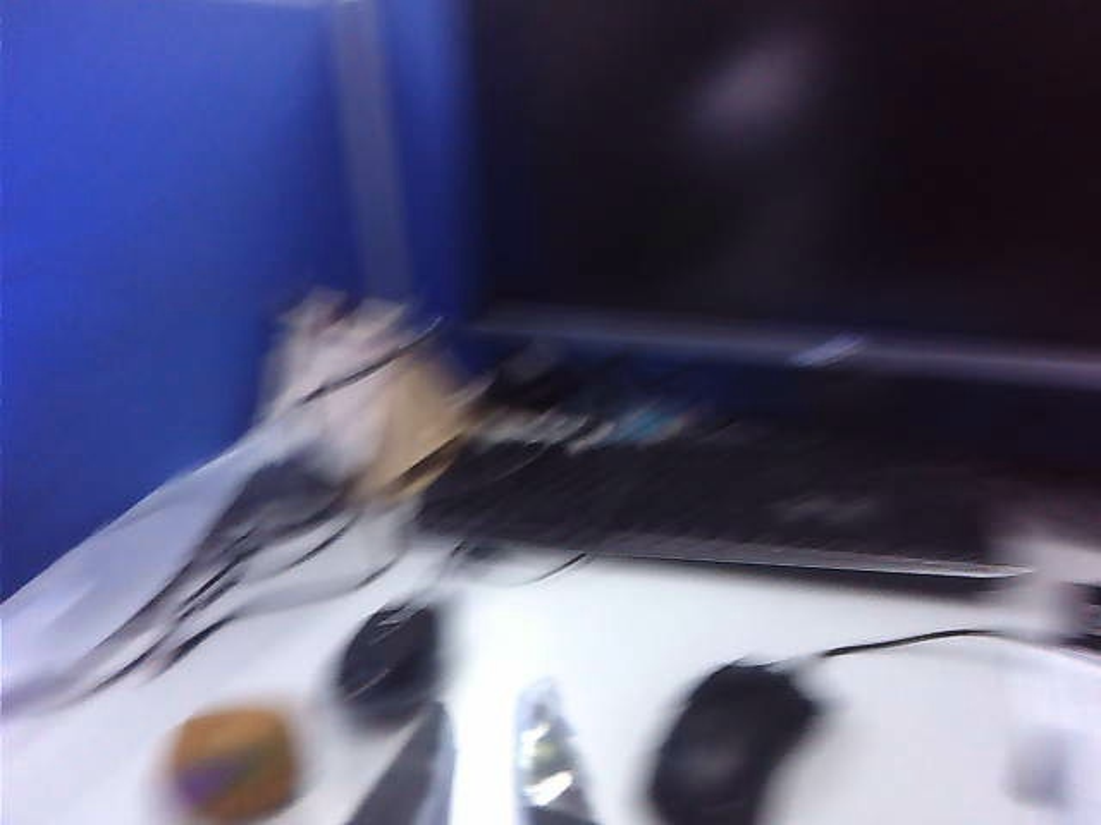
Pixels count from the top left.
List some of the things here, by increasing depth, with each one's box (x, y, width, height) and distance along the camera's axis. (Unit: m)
- black computer mouse: [650, 663, 167, 162], 0.365 m
- orange round object: [170, 708, 128, 114], 0.372 m
- black computer mouse: [337, 603, 103, 115], 0.422 m
- black cable: [776, 629, 294, 36], 0.459 m
- black computer monitor: [466, 0, 635, 390], 0.488 m
- black keyboard: [418, 435, 606, 144], 0.555 m

